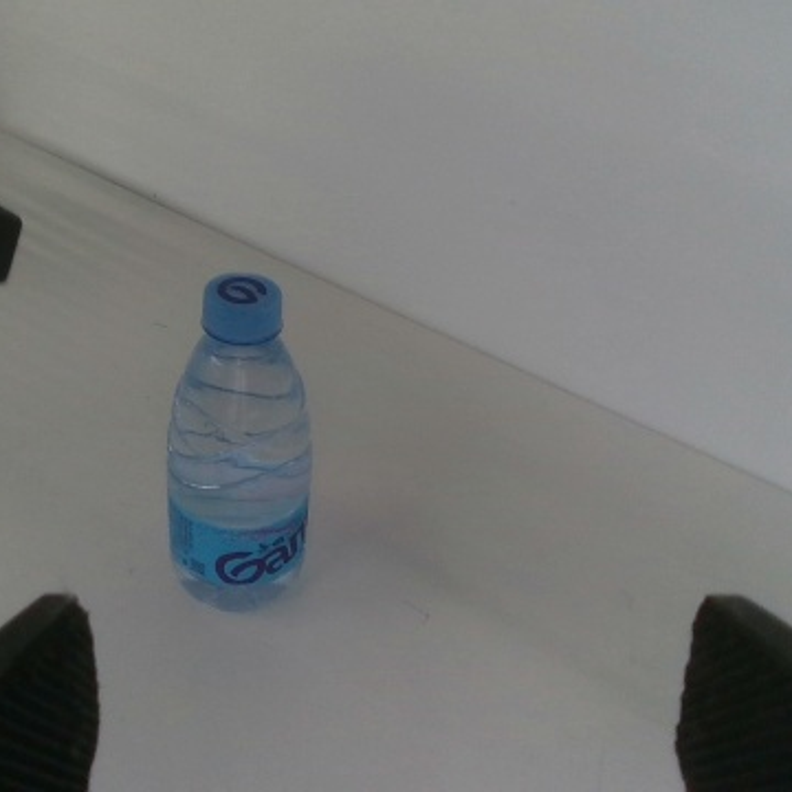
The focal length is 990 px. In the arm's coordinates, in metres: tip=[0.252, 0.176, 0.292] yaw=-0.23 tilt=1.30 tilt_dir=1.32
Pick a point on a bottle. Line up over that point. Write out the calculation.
Bottle: pixel (238, 432)
Going straight down, the gripper lands: below the image
Error right in the image: about -0.037 m
Error up in the image: about 0.246 m
Image right, in the arm's axes = (cos(yaw), sin(yaw)) = (cos(-0.23), sin(-0.23)) = (0.974, -0.228)
Image up, in the arm's axes = (-sin(yaw), cos(yaw)) = (0.228, 0.974)
Move = error right * image right + error up * image up = -0.037 * (0.974, -0.228) + 0.246 * (0.228, 0.974) = (0.020, 0.248) m
New position = tip + move = (0.252, 0.176) + (0.020, 0.248) = (0.272, 0.424) m
Distance to move = sqrt(0.020^2 + 0.248^2) = 0.249 m
Lined up before moving (within 0.02 m)? 0.249 >= 0.02, so no
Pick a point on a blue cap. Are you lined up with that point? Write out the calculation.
Blue cap: pixel (243, 300)
Going straight down, the gripper lands: below the image
Error right in the image: about -0.038 m
Error up in the image: about 0.261 m
Image right, in the arm's axes = (cos(yaw), sin(yaw)) = (cos(-0.23), sin(-0.23)) = (0.974, -0.228)
Image up, in the arm's axes = (-sin(yaw), cos(yaw)) = (0.228, 0.974)
Move = error right * image right + error up * image up = -0.038 * (0.974, -0.228) + 0.261 * (0.228, 0.974) = (0.022, 0.263) m
New position = tip + move = (0.252, 0.176) + (0.022, 0.263) = (0.274, 0.439) m
Distance to move = sqrt(0.022^2 + 0.263^2) = 0.264 m
Lined up (within 0.02 m)? 0.264 >= 0.02, so no
